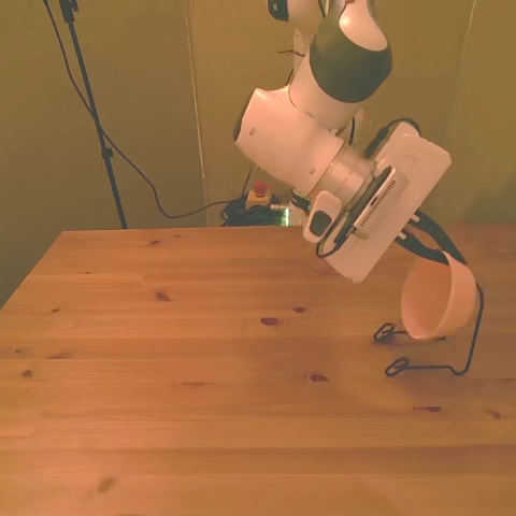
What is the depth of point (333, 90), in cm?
49.9
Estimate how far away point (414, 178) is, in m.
0.525
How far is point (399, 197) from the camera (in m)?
0.531
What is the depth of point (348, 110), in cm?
52.7
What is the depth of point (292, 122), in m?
0.509
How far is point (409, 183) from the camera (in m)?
0.527
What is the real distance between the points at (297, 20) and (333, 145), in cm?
28.7
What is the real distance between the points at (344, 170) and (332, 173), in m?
0.015
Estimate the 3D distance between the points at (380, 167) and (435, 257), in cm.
13.9
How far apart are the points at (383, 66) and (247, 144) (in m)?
0.178
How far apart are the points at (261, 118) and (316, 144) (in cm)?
7.3
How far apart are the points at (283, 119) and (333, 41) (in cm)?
9.9
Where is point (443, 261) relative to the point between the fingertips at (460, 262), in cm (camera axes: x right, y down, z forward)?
-2.7, -0.1, -0.9
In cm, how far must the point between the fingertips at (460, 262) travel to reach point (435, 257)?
3.8
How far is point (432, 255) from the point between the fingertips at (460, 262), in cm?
4.3
